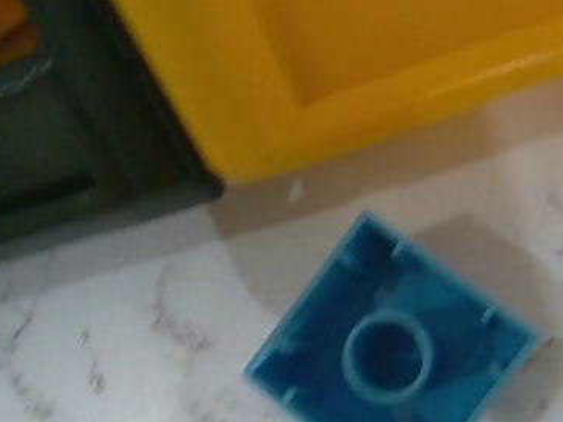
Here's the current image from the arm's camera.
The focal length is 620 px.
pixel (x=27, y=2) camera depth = 0.079 m
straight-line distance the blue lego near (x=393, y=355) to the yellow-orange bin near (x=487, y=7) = 0.051 m
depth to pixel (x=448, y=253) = 0.109 m
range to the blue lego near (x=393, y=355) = 0.092 m
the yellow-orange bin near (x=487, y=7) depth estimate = 0.077 m
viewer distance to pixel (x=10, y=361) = 0.134 m
